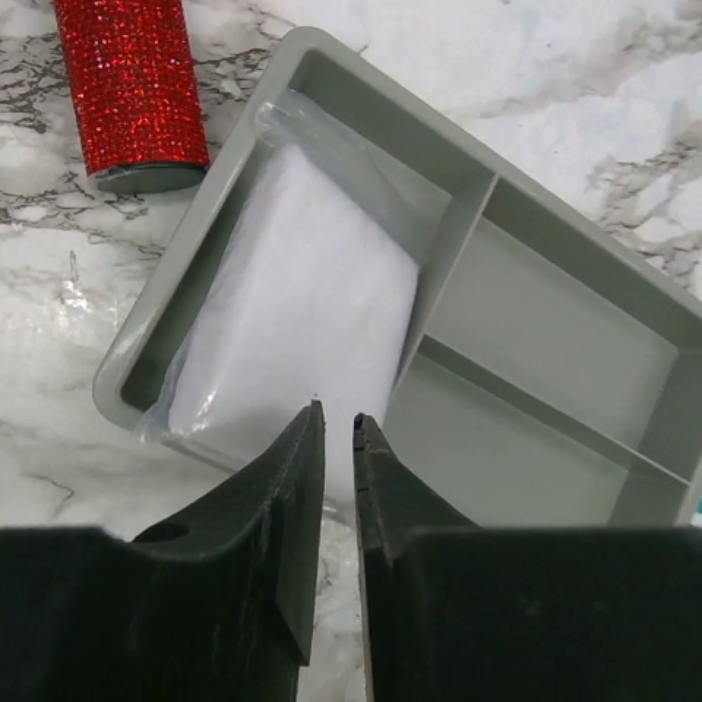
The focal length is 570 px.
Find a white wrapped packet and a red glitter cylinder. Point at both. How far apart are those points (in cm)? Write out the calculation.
White wrapped packet: at (296, 322), depth ≈ 18.0 cm
Red glitter cylinder: at (132, 81), depth ≈ 17.2 cm
Difference in the image plane ≈ 8.8 cm
Depth difference = 18.0 - 17.2 = 0.8 cm
Total distance = √(difference in the image plane² + depth difference²) = √(8.8² + 0.8²) = 8.8 cm
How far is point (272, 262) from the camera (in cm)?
17.5
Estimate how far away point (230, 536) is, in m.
0.075
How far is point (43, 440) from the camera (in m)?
0.197
